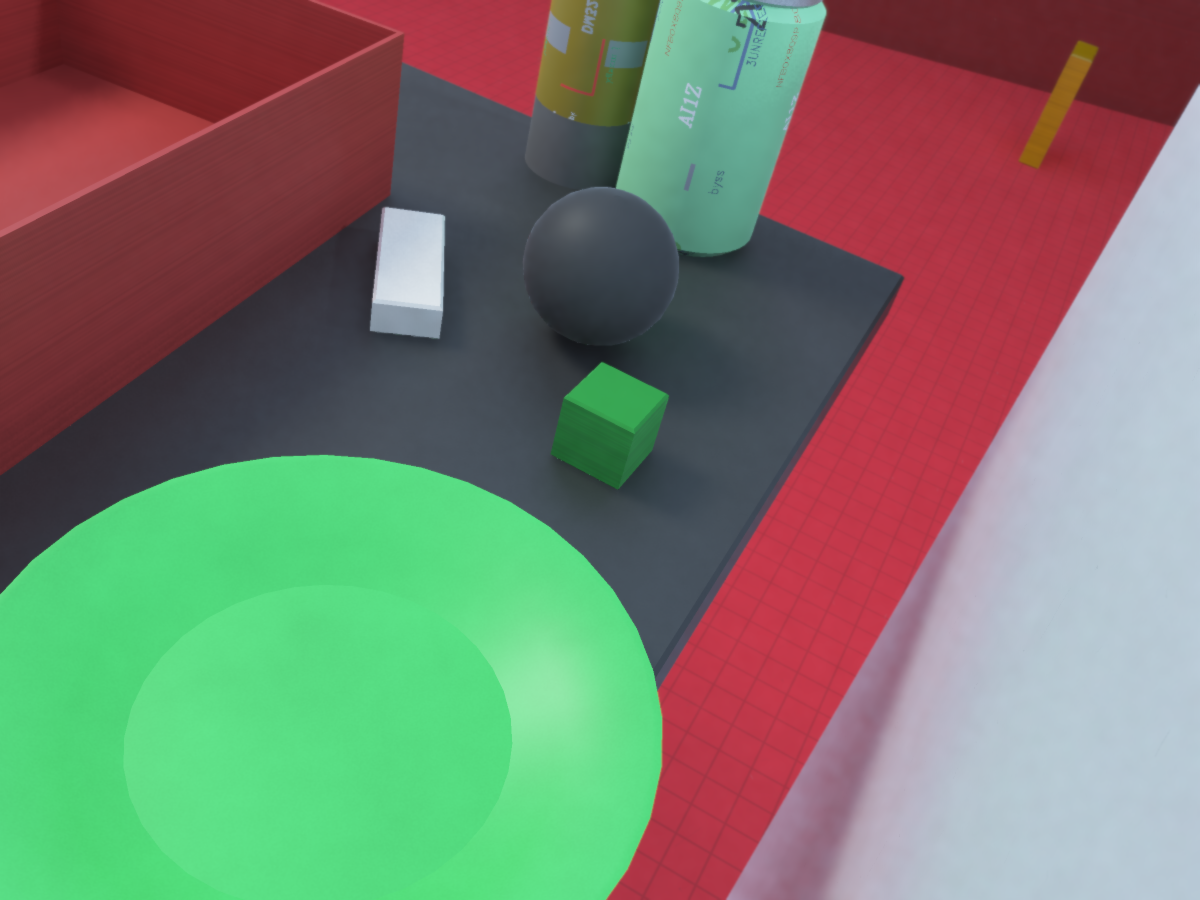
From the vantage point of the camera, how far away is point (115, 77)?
593 millimetres

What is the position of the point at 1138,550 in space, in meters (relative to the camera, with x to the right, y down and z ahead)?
(0.112, 0.021, 0.223)

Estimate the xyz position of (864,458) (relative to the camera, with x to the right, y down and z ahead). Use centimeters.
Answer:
(44.4, 1.4, 180.4)

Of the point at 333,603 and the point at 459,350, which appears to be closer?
the point at 333,603

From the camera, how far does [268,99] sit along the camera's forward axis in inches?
17.15

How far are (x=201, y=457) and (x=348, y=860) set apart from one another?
0.172 meters

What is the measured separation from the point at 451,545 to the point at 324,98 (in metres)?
0.224

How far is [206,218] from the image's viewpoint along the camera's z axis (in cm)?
42.6

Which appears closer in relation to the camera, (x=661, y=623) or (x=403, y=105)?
(x=661, y=623)

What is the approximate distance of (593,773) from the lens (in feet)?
1.028

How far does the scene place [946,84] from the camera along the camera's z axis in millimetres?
3370

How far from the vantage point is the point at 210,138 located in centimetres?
40.8

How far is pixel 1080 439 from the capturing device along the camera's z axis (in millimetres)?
358

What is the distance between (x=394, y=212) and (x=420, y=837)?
0.322m

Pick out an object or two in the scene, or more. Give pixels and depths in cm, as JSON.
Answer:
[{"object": "ball", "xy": [601, 266], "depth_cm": 45.6}]

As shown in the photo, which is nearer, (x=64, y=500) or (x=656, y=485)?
(x=64, y=500)

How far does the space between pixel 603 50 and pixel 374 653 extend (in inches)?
14.36

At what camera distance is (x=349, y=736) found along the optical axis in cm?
31.9
